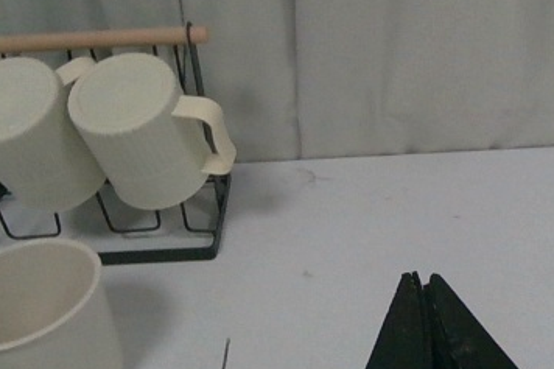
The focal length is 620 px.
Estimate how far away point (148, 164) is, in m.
0.44
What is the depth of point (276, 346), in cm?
43.1
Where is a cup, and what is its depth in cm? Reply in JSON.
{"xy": [22, 313], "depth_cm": 40.4}
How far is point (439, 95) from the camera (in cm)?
60.3
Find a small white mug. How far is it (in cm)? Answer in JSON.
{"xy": [8, 114], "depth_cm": 40.9}
